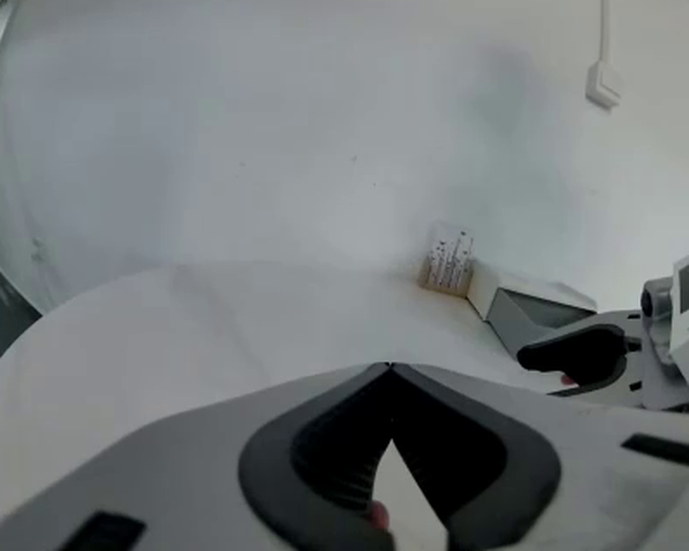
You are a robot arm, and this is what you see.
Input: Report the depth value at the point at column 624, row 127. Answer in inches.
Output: 13.9 inches
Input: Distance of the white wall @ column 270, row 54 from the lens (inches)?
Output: 17.7 inches
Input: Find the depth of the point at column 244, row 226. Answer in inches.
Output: 22.4 inches
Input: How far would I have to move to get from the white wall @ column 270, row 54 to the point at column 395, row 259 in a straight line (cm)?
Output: 52.7 centimetres
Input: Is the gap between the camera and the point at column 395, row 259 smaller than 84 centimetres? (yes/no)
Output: yes
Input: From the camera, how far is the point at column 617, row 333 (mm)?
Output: 127 millimetres
